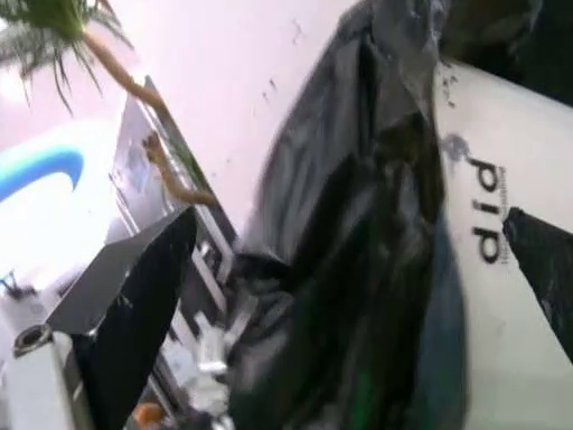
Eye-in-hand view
Which one is farther, camera-wise: point (265, 69) or point (200, 69)?
point (200, 69)

In this image, which is closer: point (187, 17) or point (302, 47)?
point (302, 47)

Could you estimate how far point (562, 30) is from the camera? Roughly is fine.
around 13 in

Looking at this photo, what's the depth of point (199, 22)? Roughly is fine.
around 29 in

What distance is point (216, 69) from the camera at? Roughly is fine.
around 29 in

